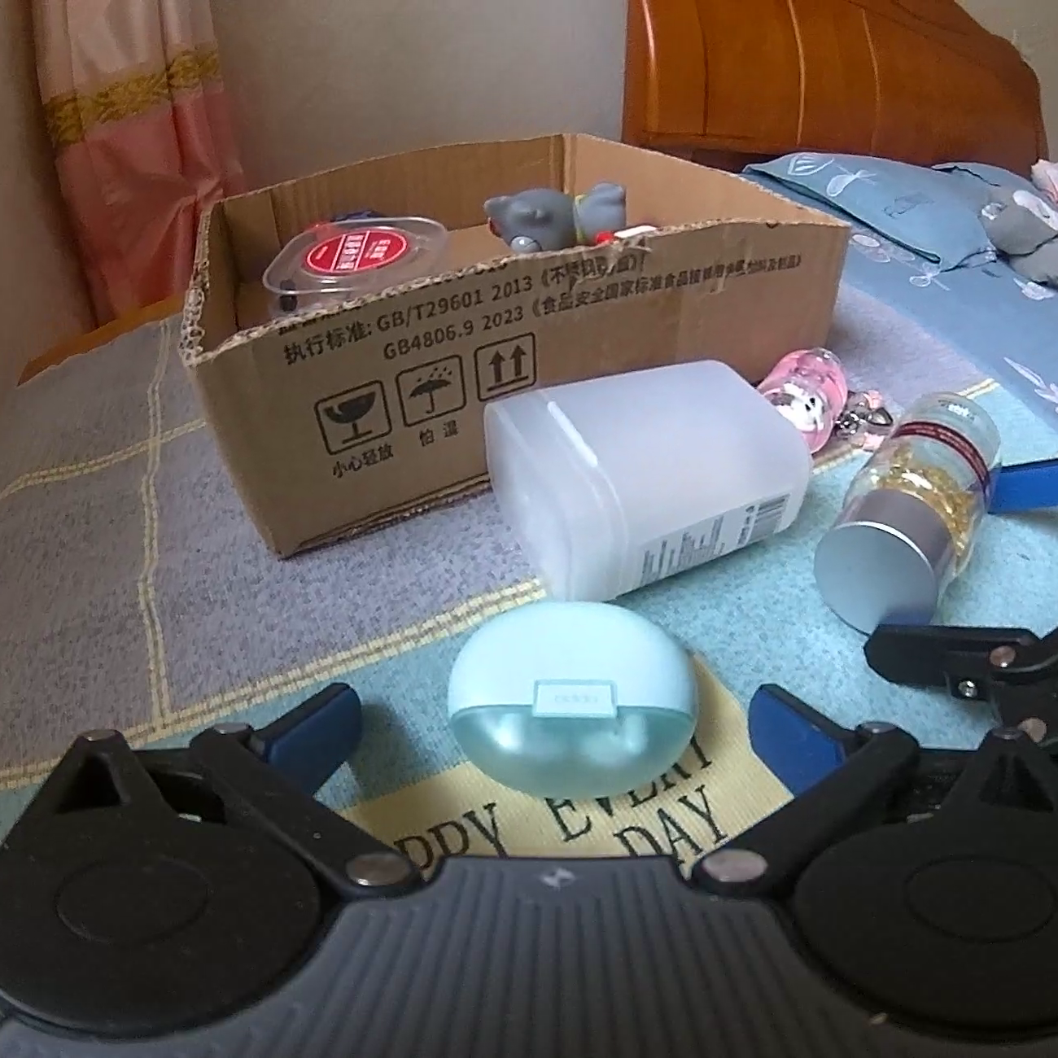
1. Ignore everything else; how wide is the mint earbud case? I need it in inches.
Around 2.3 inches across.
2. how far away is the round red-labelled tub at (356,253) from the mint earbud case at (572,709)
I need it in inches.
Best guess: 7.6 inches.
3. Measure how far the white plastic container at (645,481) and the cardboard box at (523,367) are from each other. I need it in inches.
~2.2 inches
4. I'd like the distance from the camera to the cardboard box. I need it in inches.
It's roughly 7.1 inches from the lens.
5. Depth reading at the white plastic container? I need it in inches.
I'd estimate 6.0 inches.
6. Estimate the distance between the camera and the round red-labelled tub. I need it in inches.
Depth: 8.4 inches.
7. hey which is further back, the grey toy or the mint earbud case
The grey toy, it's more distant.
